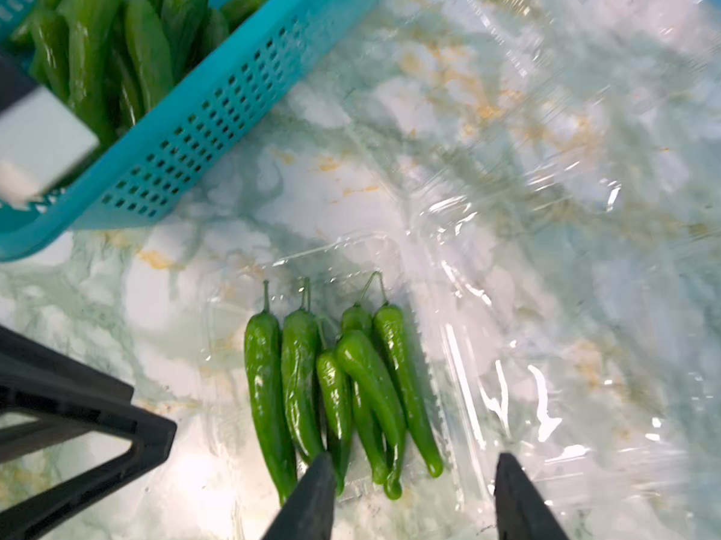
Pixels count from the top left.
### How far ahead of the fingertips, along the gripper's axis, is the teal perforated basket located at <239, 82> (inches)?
8.0

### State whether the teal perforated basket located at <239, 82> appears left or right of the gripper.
left

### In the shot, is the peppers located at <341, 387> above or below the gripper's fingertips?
above

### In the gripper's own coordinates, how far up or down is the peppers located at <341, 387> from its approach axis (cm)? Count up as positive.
-10.5

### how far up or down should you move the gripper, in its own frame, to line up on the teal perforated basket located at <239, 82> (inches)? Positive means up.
2.5

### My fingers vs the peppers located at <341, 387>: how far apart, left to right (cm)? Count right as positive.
-3.8

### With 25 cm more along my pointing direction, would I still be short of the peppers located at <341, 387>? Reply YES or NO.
NO

